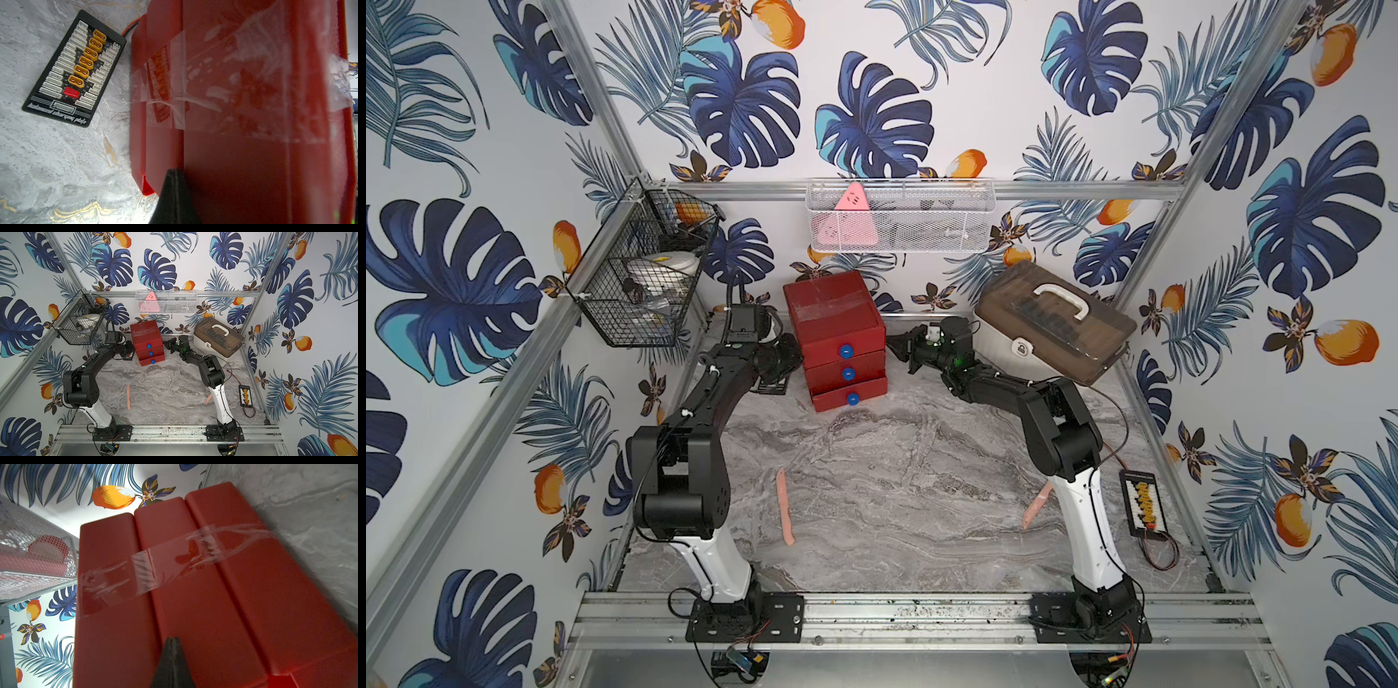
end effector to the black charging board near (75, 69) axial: 0.105 metres
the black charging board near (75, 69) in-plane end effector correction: left 0.133 metres; up 0.053 metres
